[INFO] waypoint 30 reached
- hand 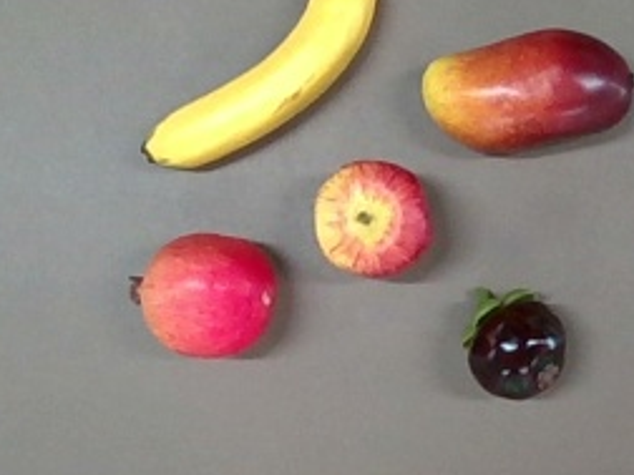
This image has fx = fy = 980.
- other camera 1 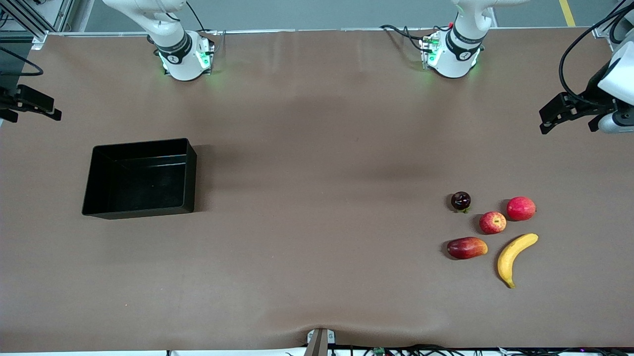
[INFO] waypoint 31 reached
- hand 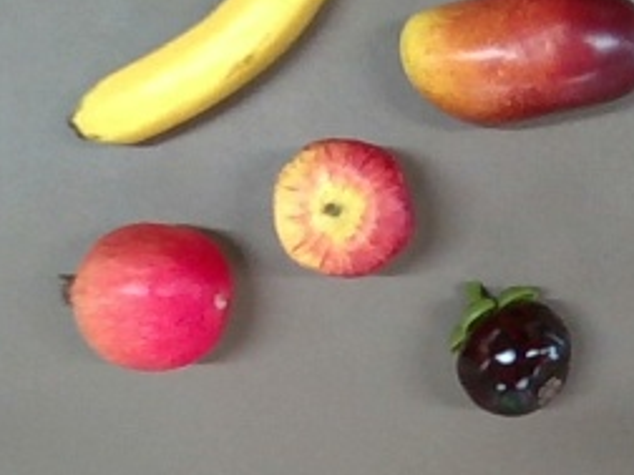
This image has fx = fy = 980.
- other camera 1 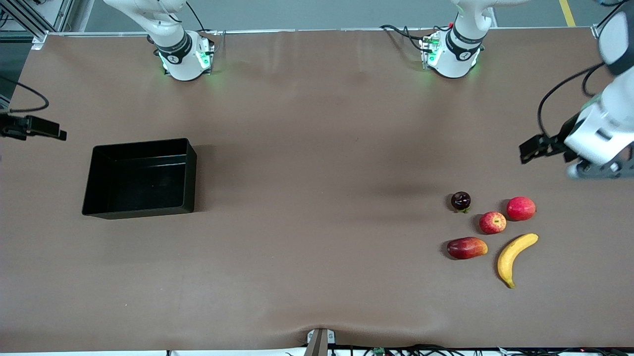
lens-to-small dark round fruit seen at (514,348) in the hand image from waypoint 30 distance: 0.57m
